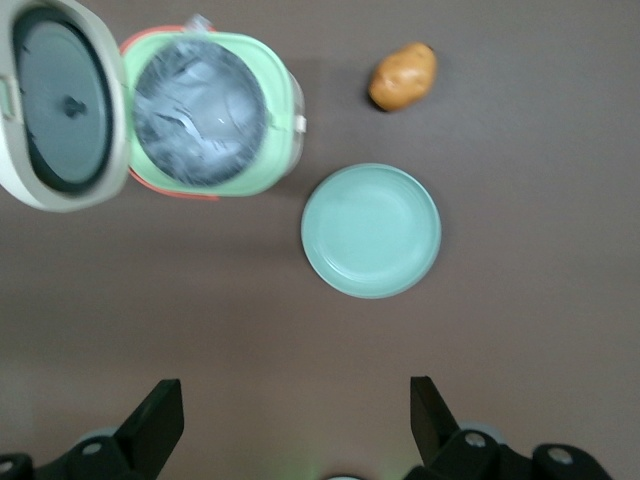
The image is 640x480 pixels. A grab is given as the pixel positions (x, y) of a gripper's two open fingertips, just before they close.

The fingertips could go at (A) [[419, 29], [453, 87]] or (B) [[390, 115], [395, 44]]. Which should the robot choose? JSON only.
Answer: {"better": "B", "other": "slips"}

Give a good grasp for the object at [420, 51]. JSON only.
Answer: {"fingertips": [[386, 50], [417, 109]]}

